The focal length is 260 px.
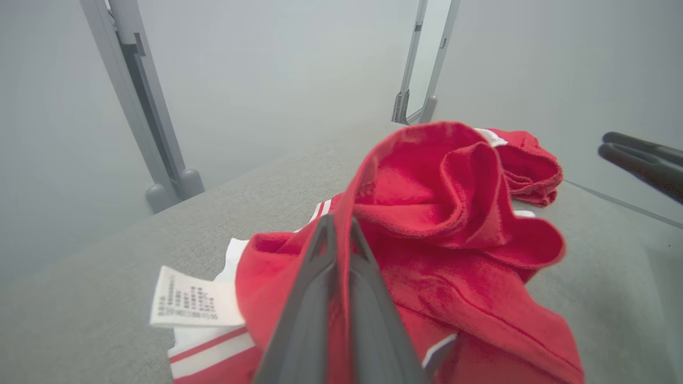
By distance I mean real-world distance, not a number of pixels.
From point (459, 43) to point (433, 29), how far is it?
0.525ft

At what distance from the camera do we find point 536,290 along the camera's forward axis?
238 millimetres

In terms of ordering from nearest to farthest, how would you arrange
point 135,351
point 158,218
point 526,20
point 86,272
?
point 135,351, point 86,272, point 158,218, point 526,20

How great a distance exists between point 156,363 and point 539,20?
45.02 inches

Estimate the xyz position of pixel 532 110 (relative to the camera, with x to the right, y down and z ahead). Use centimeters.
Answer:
(64.7, -31.6, 86.7)

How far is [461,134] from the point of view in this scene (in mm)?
135

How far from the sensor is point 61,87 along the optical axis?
1.161 feet

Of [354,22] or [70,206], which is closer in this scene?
[70,206]

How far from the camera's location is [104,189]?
0.455 m

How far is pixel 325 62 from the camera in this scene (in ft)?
2.455

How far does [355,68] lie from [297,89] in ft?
0.850

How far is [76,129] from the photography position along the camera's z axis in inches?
15.31

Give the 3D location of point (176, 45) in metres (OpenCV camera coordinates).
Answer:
(-0.292, -0.281, 0.452)

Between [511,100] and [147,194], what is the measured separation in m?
1.110

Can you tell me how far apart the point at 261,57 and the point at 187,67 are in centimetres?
17.0

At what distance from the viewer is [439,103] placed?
3.551 feet

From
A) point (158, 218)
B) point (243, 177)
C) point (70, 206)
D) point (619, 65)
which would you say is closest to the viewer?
point (158, 218)

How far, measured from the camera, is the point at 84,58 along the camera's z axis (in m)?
0.361

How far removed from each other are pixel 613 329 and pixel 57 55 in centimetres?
71.8

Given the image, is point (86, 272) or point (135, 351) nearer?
point (135, 351)

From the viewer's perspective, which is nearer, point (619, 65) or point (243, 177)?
point (243, 177)

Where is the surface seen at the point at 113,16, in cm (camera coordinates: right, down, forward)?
(-34.4, -28.4, 37.3)

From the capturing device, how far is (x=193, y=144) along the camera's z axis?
1.844 ft
